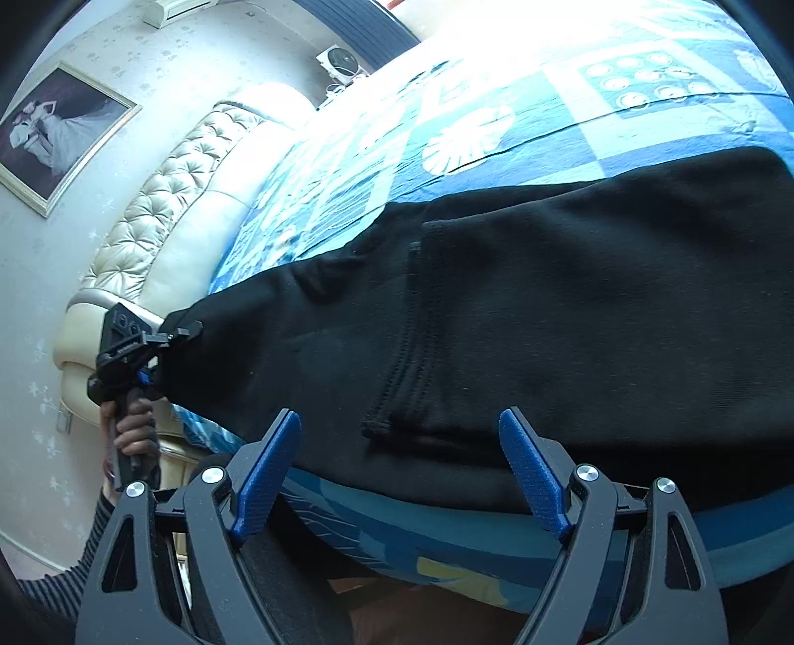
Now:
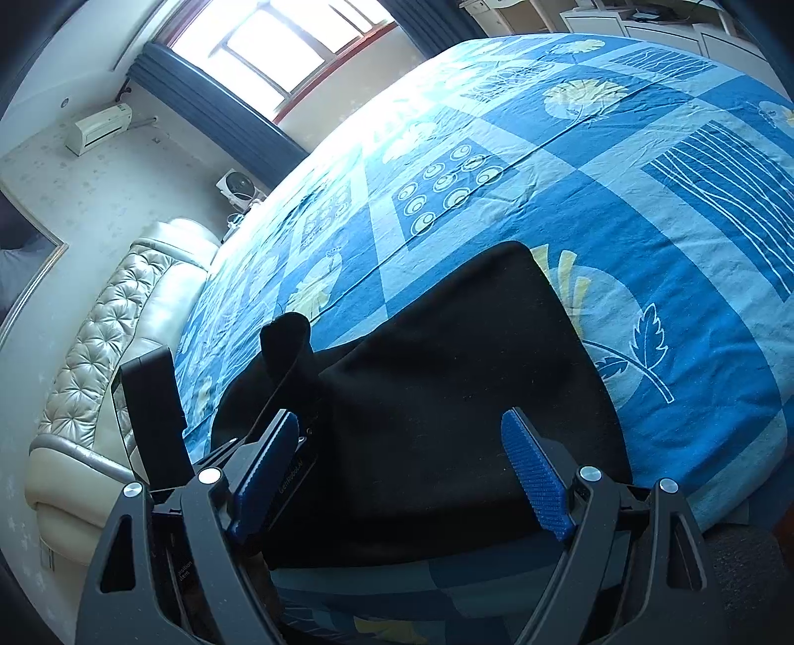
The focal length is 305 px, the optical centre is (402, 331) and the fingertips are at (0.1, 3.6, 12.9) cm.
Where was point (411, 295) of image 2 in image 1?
[636, 162]
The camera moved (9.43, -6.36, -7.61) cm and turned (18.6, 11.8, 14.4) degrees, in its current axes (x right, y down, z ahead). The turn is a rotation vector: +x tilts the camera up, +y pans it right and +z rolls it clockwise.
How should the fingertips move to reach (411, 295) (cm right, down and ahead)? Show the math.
Same point in image 1: (636, 162)
Lens distortion: too large to triangulate
Depth by eye ≈ 27.9 cm
Right of the camera = (x − centre x) × depth / focal length = (411 − 402) × 27.9 / 305 = 0.8 cm
Down from the camera = (y − centre y) × depth / focal length = (295 − 331) × 27.9 / 305 = -3.3 cm
From the fingertips = (right, down, depth) − fingertips = (0.8, -3.3, 27.9) − (0.1, 3.6, 12.9) = (0.7, -6.9, 15.0) cm
Would the fingertips close on that exact spot? no
